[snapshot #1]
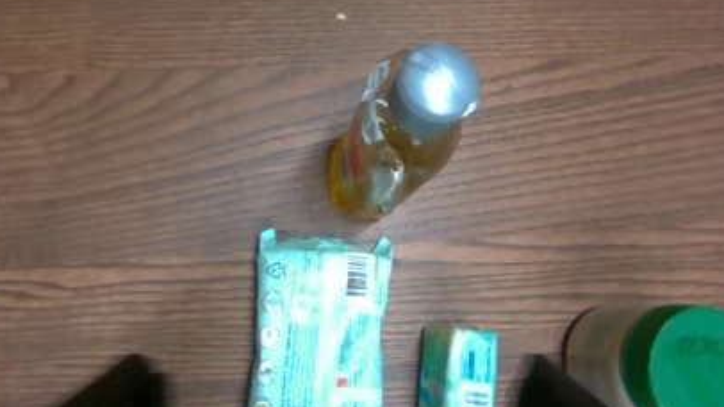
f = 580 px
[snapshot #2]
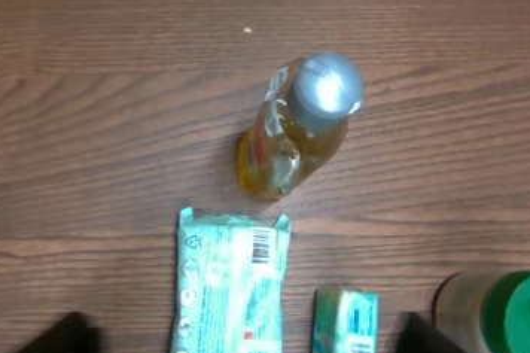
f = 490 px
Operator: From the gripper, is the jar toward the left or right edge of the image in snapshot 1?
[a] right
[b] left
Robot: a
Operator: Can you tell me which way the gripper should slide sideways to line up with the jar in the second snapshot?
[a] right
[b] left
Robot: a
